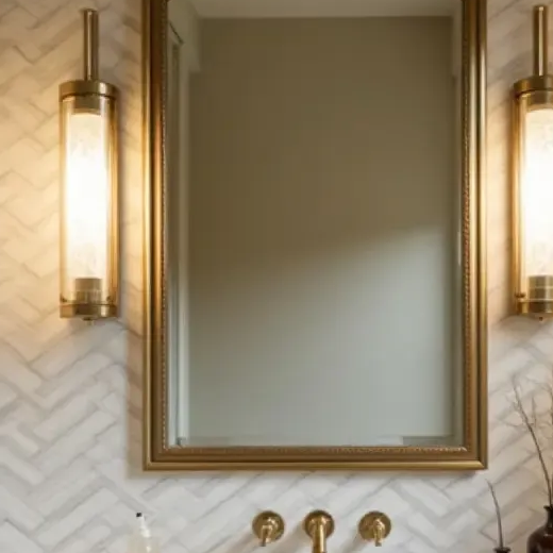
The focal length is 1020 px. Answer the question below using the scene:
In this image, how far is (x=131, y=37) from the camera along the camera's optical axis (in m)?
2.19

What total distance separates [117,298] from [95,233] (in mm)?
140

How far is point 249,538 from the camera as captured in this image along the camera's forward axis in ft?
6.81

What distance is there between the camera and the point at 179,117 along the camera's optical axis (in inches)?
84.6

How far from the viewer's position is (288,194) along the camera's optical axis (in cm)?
211

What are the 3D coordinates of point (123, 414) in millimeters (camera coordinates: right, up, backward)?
(-315, -285, -2120)

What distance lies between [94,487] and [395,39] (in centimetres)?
111

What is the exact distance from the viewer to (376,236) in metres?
2.10

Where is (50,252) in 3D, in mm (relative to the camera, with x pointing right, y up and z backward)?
(-466, 47, -2162)

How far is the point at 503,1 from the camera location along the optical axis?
7.02ft

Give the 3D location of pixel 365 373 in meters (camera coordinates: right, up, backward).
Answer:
(0.18, -0.20, -2.08)

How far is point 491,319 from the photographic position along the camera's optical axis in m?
2.08

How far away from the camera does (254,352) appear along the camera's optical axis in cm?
210

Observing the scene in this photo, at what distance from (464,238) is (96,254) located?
742 millimetres

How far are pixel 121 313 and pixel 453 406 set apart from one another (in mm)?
711

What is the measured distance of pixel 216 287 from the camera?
212cm

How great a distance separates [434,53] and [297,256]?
50 cm

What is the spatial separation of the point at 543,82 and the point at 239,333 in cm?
79
